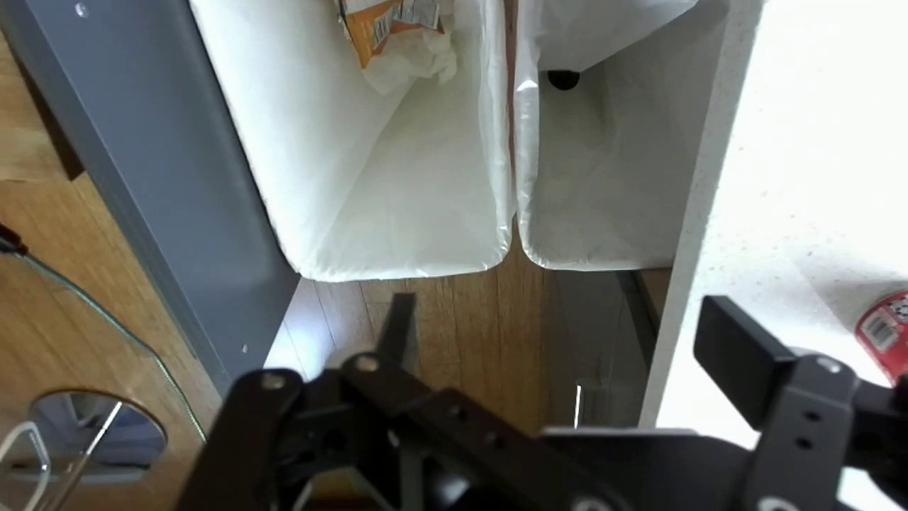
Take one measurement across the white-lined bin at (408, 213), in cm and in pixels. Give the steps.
Real span ≈ 27.9 cm
Edges: (241, 142), (507, 129)
Span in the image = √((507 − 241)² + (142 − 129)²) = 266 px
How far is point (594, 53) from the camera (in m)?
0.650
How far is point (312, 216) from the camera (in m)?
0.667
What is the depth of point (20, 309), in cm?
167.3
